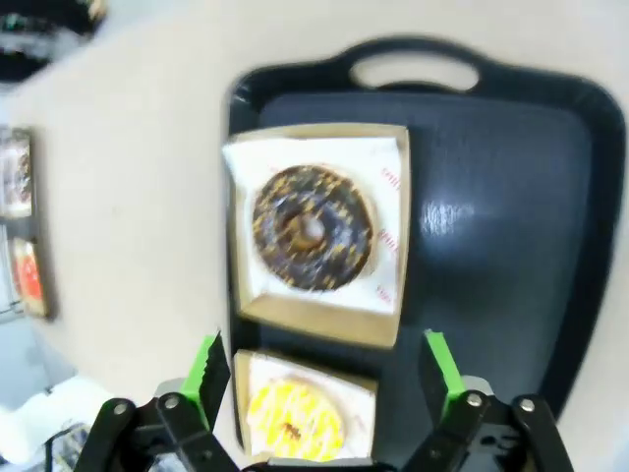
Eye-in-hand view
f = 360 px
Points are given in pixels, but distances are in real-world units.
distance between the spot at pixel (x=543, y=322) and the spot at pixel (x=613, y=385):
9.3 centimeters
true distance the spot at pixel (x=536, y=31) to the spot at pixel (x=188, y=289):
39.1 centimeters
the spot at pixel (x=188, y=289)/the spot at pixel (x=543, y=322) farther from lens:
The spot at pixel (x=188, y=289)
the spot at pixel (x=536, y=31) depth from viewpoint:
17.9 centimeters
distance camera to the spot at pixel (x=188, y=22):
29.0 centimeters
